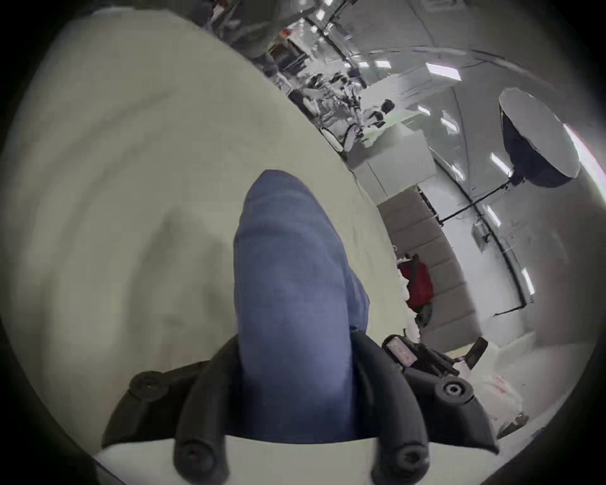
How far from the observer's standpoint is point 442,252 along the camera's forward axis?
0.836m

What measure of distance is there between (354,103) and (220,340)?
310.2cm

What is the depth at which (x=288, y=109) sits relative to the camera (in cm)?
58.6

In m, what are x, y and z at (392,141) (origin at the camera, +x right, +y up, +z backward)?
(1.609, 1.835, -2.677)

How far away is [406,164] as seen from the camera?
277.0 cm

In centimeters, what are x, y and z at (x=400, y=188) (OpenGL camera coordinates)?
(191.8, 109.3, -313.9)

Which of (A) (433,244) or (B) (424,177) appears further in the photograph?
(B) (424,177)

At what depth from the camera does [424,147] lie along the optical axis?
244.4 centimetres

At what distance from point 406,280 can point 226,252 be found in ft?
2.891

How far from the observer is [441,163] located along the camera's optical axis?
6.068 m

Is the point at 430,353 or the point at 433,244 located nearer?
the point at 430,353

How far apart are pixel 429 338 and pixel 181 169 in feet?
3.575

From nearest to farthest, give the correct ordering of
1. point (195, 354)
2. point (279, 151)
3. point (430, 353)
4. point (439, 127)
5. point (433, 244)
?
point (195, 354), point (430, 353), point (279, 151), point (433, 244), point (439, 127)

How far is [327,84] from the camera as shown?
98.27 inches

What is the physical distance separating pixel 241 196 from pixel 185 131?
0.356ft

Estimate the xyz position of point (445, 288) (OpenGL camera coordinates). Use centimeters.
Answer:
(75.9, -24.4, -74.3)

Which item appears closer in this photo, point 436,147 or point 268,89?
point 268,89

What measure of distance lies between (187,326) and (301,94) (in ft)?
12.438

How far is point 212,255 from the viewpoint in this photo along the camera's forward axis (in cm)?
13.6

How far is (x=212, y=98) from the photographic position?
21.6 cm

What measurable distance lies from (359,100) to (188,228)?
116.85 inches

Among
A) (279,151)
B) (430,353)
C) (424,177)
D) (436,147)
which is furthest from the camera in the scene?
(436,147)

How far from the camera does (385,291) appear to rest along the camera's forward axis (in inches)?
20.56
